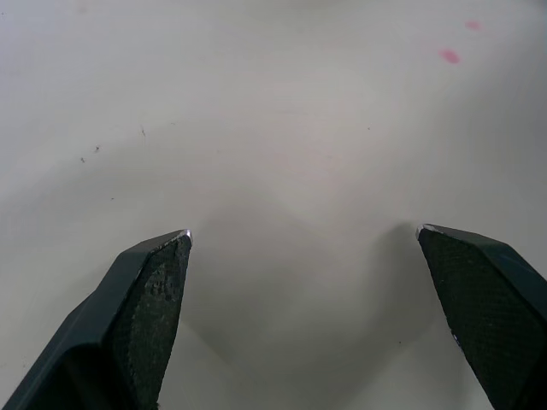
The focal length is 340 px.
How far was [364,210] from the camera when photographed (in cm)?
11.4

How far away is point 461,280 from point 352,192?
0.05m

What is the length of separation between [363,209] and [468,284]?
0.04m

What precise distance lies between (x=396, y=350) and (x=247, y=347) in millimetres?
41

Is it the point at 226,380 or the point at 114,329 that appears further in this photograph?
the point at 226,380

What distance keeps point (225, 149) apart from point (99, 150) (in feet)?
0.16

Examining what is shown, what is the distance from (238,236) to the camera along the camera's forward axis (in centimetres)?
10.9

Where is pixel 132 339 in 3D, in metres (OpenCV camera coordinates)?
(-0.026, 0.025, 0.062)

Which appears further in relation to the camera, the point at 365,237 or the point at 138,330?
the point at 365,237

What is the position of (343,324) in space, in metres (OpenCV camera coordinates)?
(0.019, 0.034, 0.096)

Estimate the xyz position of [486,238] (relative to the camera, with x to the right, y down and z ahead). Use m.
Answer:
(0.050, 0.008, 0.078)

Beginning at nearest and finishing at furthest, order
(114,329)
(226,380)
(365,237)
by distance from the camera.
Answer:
(114,329)
(226,380)
(365,237)

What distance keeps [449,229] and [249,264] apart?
58 millimetres

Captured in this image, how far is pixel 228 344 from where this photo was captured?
0.09m

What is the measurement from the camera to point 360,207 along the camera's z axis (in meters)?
0.11

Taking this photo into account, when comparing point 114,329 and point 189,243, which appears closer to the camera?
point 114,329

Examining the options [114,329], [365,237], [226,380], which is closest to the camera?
[114,329]

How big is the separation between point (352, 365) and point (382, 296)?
0.070ft

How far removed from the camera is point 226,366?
3.53 inches

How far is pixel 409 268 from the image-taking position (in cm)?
10.3

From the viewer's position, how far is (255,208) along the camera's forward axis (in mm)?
114

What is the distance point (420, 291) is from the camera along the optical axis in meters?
0.10

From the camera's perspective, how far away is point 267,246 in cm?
10.8
